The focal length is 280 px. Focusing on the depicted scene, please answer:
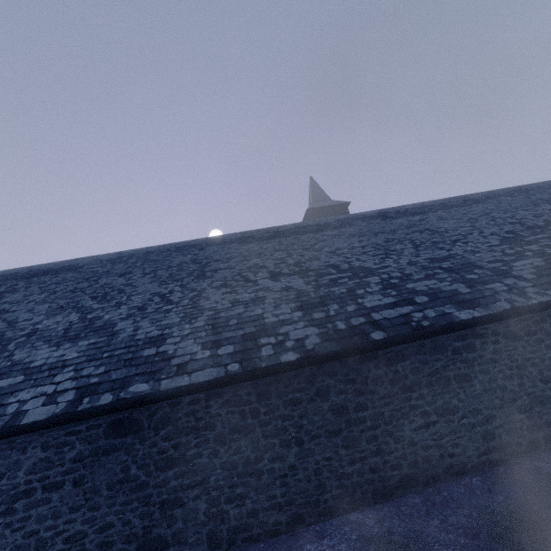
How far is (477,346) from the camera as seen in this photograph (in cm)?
637

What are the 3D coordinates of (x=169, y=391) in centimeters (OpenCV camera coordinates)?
(-205, 224, 545)

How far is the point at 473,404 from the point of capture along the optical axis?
599 centimetres

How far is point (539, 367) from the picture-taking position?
6.33 m

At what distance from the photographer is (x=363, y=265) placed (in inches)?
371

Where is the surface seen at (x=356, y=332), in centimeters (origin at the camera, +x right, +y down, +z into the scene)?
(183, 129, 639)

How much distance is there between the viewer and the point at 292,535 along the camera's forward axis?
5007 mm

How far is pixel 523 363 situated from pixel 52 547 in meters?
9.84

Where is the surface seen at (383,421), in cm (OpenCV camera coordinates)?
(221, 298, 577)

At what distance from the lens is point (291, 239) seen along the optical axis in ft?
42.0

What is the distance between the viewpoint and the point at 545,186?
15.6m

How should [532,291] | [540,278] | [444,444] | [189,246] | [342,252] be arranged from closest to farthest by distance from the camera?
[444,444]
[532,291]
[540,278]
[342,252]
[189,246]

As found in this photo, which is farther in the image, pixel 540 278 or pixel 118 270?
pixel 118 270

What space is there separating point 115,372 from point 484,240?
40.1 feet

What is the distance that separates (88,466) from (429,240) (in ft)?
39.1

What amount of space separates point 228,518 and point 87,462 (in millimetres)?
2767

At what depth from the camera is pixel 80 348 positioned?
695 cm

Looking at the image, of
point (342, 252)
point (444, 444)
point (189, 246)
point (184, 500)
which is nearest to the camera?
point (184, 500)

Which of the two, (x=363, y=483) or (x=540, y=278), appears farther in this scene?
(x=540, y=278)

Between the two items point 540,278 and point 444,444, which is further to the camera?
point 540,278

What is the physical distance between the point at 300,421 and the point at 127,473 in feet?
10.9

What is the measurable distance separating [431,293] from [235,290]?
5470mm

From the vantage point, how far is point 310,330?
21.7 ft
